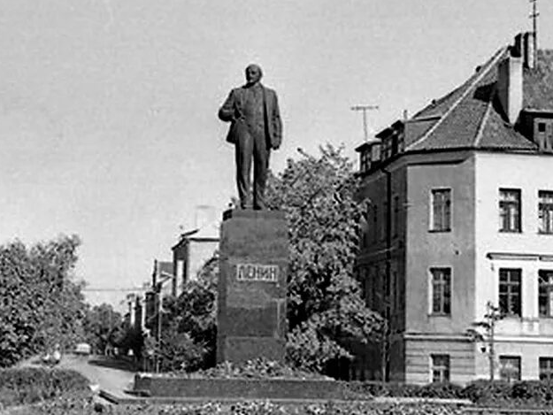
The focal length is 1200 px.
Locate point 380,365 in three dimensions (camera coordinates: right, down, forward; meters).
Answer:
(4.49, 6.77, 51.72)

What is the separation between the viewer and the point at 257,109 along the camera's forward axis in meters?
25.0

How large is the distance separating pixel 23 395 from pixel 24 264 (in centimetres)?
3512

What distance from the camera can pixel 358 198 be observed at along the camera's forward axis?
190 ft

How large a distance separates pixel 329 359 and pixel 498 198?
9710 mm

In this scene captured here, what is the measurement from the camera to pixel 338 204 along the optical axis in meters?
50.6

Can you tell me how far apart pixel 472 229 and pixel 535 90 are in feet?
23.8

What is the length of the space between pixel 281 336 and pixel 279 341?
4.8 inches

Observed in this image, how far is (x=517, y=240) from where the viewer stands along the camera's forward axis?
4811 cm

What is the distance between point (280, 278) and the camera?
23913 millimetres

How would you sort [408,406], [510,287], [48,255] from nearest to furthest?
[408,406], [510,287], [48,255]

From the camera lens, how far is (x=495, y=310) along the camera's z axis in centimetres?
4530

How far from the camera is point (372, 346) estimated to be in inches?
2092

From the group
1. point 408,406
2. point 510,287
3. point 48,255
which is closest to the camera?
point 408,406

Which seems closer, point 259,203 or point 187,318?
point 259,203

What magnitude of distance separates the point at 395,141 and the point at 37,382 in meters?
21.8

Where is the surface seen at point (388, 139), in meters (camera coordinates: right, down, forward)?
(5.11, -3.10, 54.71)

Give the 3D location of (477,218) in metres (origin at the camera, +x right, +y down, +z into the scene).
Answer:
(8.00, 0.42, 47.95)

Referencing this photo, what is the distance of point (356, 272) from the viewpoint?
58.4 m

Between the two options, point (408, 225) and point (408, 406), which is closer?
point (408, 406)

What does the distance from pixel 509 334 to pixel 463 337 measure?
183 cm

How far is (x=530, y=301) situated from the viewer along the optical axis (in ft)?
157

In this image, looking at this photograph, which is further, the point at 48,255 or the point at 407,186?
the point at 48,255
